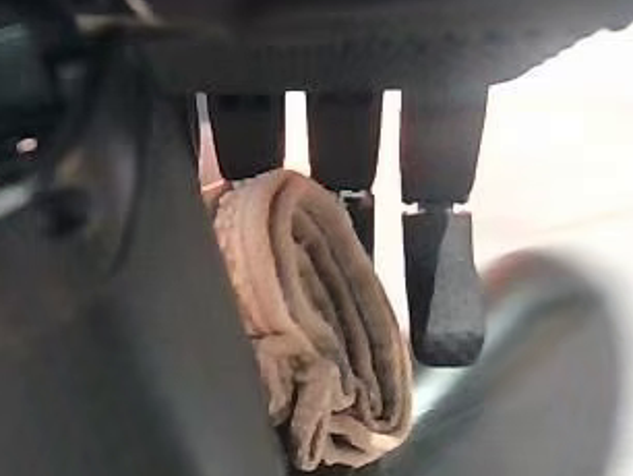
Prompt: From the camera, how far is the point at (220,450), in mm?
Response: 75 millimetres

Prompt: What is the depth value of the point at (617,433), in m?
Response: 0.160 metres

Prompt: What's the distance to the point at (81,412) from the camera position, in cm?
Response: 6.3 centimetres

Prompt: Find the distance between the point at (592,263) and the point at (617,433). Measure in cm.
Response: 7.5 centimetres

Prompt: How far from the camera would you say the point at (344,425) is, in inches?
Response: 4.6 inches

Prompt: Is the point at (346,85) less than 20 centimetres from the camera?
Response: Yes

